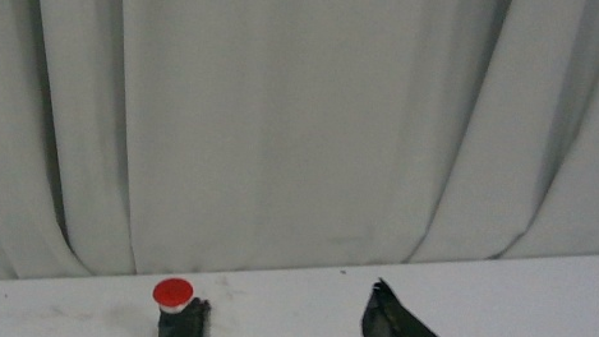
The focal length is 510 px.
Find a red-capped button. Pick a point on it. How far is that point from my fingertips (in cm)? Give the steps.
Where the fingertips would meet: at (267, 303), depth ~ 10.0 cm
Red-capped button: at (173, 292), depth ~ 47.1 cm
Forward = object depth - fingertip depth = 47.1 - 10.0 = 37.1 cm
Right of the fingertips ~ -5.8 cm
Down from the fingertips ~ 7.3 cm
Straight-line distance = sqrt(forward**2 + right**2 + down**2) = sqrt(37.1**2 + (-5.8)**2 + 7.3**2) = 38.3 cm
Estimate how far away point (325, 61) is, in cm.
45.5
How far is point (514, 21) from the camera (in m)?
0.44
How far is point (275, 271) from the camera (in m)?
0.61
